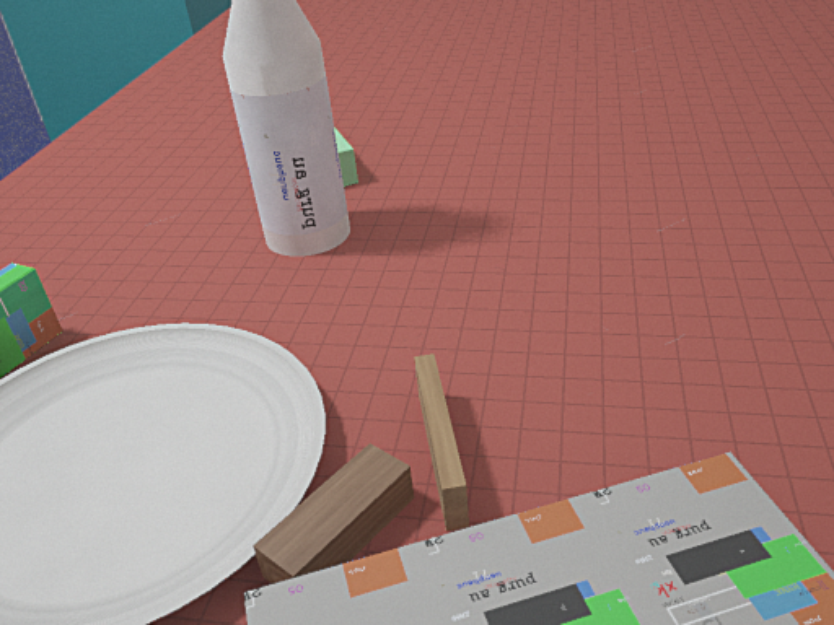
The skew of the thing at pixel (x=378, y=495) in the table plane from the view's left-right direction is 50°.
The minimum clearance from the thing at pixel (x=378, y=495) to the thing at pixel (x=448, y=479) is 10 millimeters.
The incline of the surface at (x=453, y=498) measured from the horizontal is 90°.
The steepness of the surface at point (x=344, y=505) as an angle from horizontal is 0°.
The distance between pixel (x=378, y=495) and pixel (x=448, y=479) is 28 millimeters.
